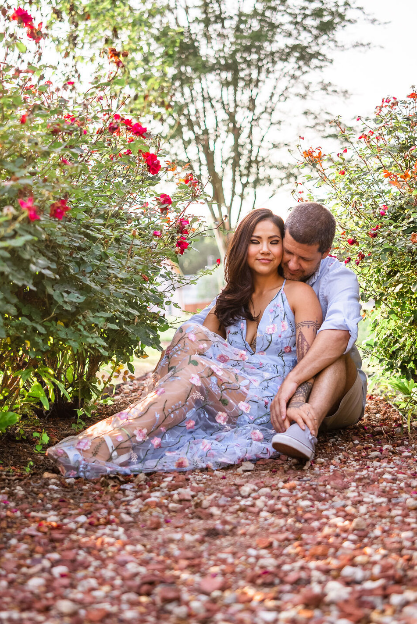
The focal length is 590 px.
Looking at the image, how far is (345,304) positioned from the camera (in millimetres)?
2992

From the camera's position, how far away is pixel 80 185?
105 inches

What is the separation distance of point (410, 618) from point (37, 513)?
4.34ft

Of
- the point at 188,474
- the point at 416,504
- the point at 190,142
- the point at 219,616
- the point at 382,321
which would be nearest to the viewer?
the point at 219,616

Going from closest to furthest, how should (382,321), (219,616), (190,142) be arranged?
(219,616) < (382,321) < (190,142)

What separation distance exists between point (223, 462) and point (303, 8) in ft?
22.8

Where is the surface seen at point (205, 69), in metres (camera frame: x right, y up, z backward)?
(-0.03, 3.21, -7.67)

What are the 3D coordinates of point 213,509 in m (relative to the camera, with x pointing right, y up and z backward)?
(0.02, -0.73, -2.21)

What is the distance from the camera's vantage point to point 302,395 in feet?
9.41

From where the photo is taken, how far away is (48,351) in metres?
2.62

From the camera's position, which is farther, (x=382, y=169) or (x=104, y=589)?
(x=382, y=169)

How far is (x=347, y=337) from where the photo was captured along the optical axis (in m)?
2.92

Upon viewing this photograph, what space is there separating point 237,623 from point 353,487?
1082 mm

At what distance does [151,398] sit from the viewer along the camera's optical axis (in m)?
2.72

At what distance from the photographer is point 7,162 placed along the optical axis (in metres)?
2.10

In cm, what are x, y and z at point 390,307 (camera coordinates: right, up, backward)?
(116, 3, -373)

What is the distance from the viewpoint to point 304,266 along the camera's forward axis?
3.21 m

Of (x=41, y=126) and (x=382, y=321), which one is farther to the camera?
(x=382, y=321)

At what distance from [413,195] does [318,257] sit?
0.64m

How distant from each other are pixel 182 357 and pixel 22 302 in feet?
2.70

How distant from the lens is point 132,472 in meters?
2.60

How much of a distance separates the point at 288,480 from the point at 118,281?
1.18m
